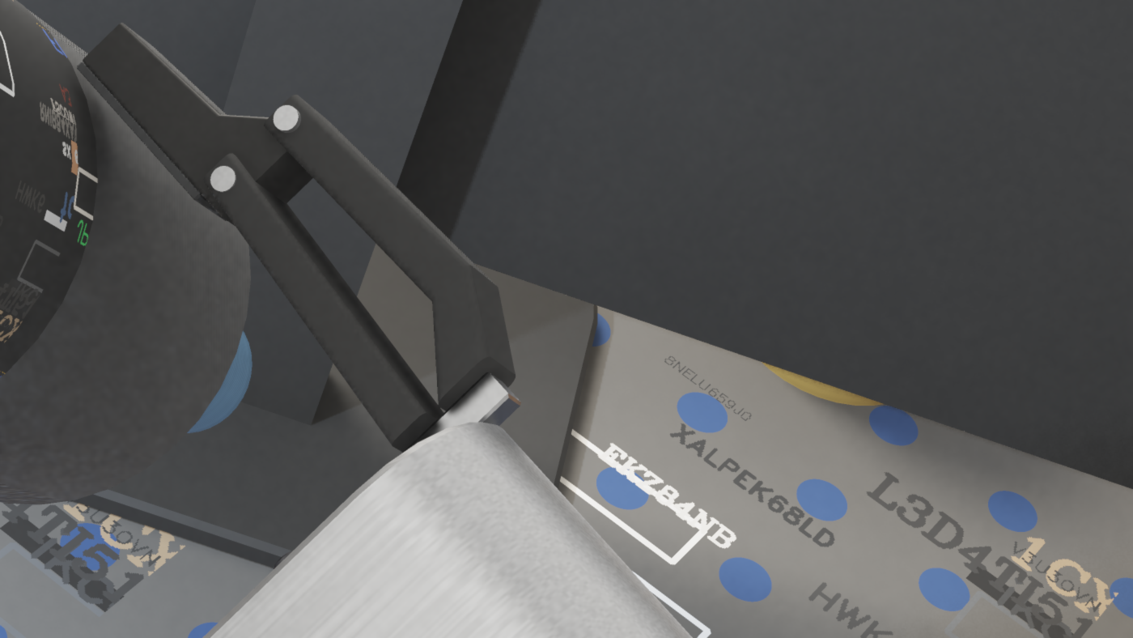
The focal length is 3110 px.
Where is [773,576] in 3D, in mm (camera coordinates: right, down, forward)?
(68, 84, 1023)

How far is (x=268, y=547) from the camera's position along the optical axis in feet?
3.138

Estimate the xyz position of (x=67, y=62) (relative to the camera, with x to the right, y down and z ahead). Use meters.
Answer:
(-0.089, -0.046, 0.555)

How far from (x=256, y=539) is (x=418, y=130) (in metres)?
0.135

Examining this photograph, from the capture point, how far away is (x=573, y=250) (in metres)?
0.961

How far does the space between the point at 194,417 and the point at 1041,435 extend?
425 mm

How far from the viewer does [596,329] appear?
1066mm

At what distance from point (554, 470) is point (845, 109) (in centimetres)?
17.5

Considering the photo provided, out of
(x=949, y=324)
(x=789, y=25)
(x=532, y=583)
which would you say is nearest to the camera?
(x=532, y=583)

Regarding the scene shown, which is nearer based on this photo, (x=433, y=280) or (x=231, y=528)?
(x=433, y=280)

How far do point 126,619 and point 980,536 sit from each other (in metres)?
0.303

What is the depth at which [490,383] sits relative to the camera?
520 millimetres

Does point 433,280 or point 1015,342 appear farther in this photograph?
point 1015,342

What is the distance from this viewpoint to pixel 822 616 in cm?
101.7

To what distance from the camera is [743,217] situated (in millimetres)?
940

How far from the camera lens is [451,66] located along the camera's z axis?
3.018 ft

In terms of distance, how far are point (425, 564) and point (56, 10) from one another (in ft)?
1.552

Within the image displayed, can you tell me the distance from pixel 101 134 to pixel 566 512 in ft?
0.380

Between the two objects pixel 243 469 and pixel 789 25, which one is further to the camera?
pixel 243 469

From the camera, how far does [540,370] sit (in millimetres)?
1041

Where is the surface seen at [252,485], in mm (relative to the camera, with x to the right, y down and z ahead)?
(-98, 52, 970)

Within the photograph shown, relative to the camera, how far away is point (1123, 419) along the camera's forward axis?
3.181 ft

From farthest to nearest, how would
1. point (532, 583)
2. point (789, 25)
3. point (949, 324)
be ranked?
point (949, 324), point (789, 25), point (532, 583)
